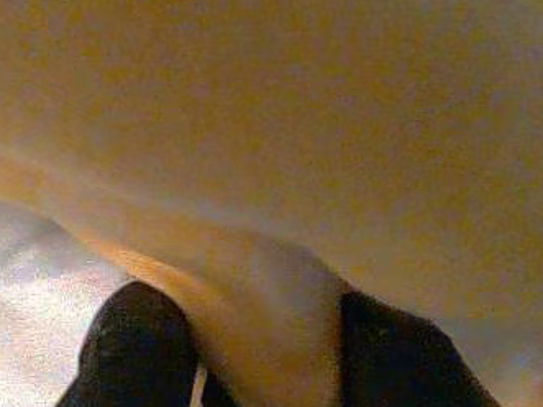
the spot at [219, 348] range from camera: 8 cm.
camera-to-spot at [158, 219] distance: 8 cm.
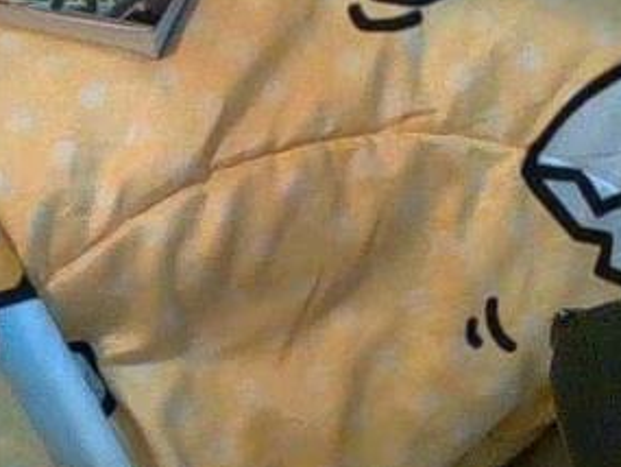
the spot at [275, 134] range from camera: 35 cm.
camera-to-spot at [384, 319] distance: 38 cm.
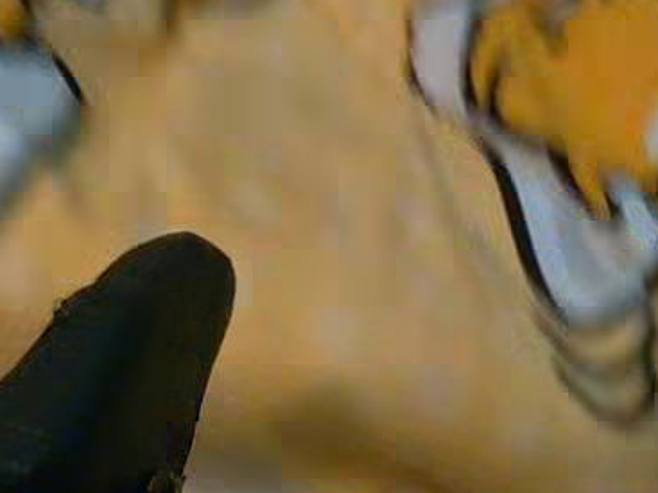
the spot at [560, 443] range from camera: 19 cm.
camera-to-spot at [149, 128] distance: 24 cm.
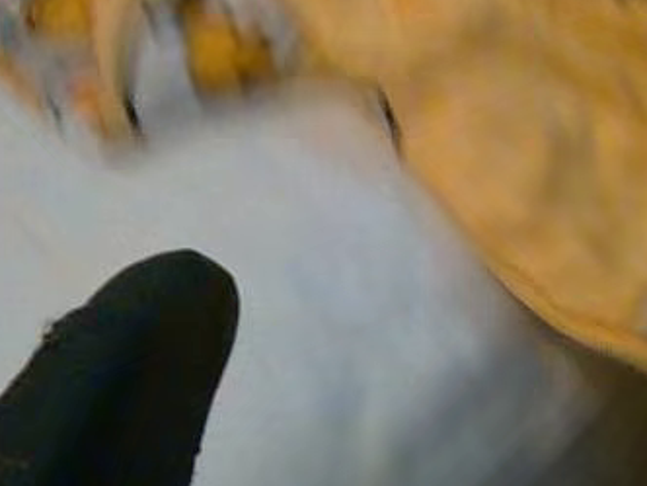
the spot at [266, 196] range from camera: 45 cm.
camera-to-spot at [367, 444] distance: 40 cm.
